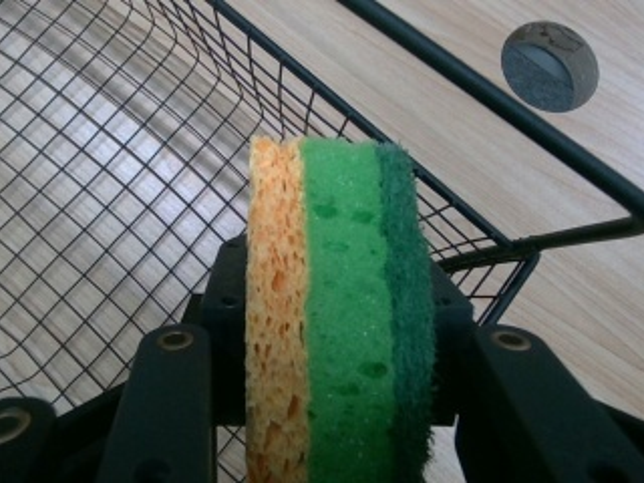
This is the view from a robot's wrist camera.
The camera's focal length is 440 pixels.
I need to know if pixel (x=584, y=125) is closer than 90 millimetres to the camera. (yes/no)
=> no
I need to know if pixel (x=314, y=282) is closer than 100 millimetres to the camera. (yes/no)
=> yes
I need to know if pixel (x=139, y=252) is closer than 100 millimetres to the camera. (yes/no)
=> no
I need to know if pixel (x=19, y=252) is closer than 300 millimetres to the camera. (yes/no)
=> yes
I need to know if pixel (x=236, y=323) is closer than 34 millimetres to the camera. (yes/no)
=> no
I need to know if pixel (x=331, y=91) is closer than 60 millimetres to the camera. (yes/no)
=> no
